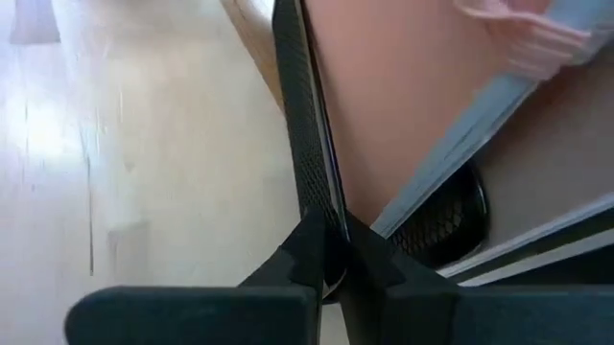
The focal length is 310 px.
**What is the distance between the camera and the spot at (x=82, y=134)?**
13.4 centimetres

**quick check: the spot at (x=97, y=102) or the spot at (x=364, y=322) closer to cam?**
The spot at (x=364, y=322)

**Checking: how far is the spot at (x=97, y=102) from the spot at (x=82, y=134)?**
1.9 centimetres

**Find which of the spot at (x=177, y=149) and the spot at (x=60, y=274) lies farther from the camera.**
The spot at (x=177, y=149)

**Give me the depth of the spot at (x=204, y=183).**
13.8 centimetres

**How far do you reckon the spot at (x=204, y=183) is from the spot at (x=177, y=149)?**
2.2 centimetres

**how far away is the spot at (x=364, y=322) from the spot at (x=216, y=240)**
7.7 centimetres

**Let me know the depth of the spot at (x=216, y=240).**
12.7 centimetres

